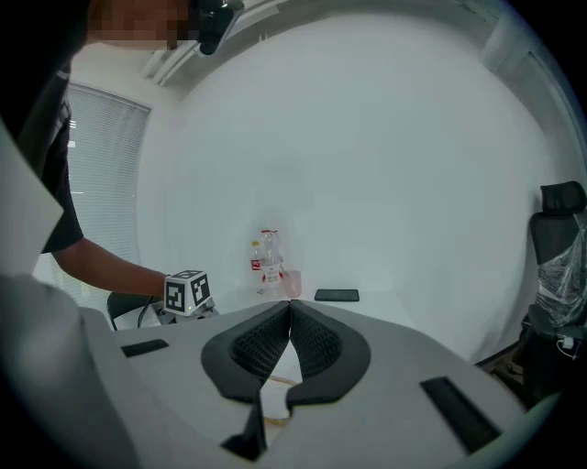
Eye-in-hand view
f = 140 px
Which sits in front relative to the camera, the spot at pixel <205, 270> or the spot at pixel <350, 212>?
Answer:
Comparing the spot at pixel <205, 270> and the spot at pixel <350, 212>, the smaller distance from the camera belongs to the spot at pixel <350, 212>.
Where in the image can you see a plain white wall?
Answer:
<385, 137>
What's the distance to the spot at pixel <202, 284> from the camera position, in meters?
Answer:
From where the picture was taken, the spot at pixel <202, 284> is about 0.245 m away.
